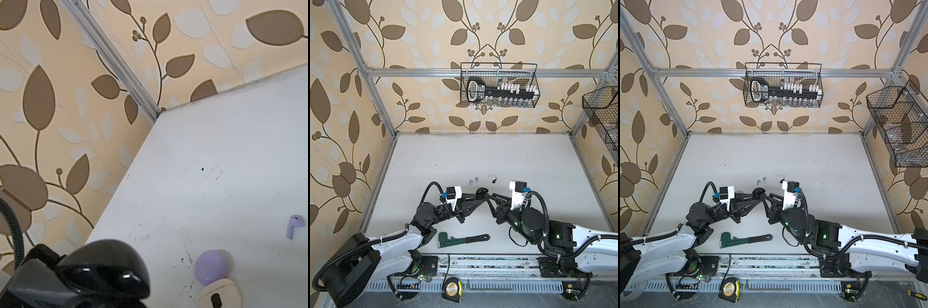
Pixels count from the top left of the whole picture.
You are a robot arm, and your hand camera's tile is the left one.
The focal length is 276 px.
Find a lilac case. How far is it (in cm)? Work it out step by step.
Location: (212, 267)
Edges: (195, 273), (228, 259)
Size in pixels = sqrt((228 - 195)^2 + (273 - 259)^2) = 36 px
True size: about 5.2 cm
Depth = focal length * true size / size in pixels = 276 * 5.2 / 36 = 39.9 cm
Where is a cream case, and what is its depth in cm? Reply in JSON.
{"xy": [220, 301], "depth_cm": 34.5}
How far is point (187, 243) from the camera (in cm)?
46.9
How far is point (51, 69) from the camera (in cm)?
72.3
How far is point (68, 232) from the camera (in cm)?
73.1
